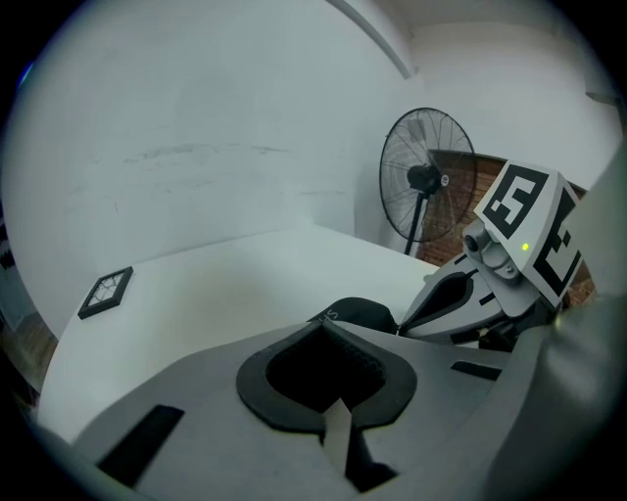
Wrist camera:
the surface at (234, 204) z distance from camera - 16 inches
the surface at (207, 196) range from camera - 14 inches
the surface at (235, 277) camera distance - 10 inches
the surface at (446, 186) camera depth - 24 inches
